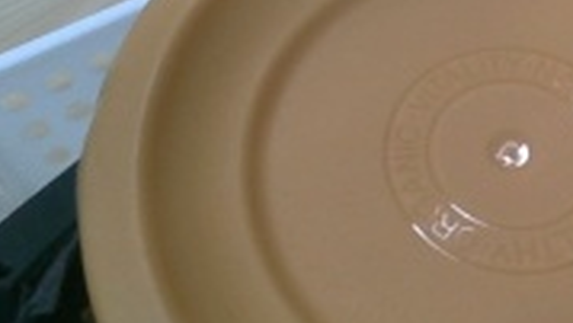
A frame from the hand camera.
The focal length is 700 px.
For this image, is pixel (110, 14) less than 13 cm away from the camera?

nope

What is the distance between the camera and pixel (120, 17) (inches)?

around 8.9 in

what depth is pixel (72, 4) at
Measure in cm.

around 34.0 cm

